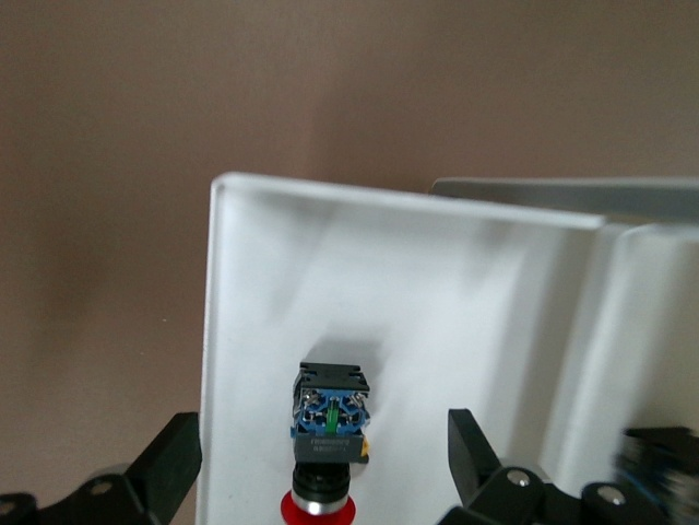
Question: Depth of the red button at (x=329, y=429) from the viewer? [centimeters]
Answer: 20.6 cm

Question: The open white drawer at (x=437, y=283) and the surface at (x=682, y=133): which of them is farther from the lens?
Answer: The surface at (x=682, y=133)

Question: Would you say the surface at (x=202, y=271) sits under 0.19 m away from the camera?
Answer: No

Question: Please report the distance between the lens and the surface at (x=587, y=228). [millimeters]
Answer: 202 mm

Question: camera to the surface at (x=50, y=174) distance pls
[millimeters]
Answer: 320 mm

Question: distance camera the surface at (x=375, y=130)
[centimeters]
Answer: 34.8 cm

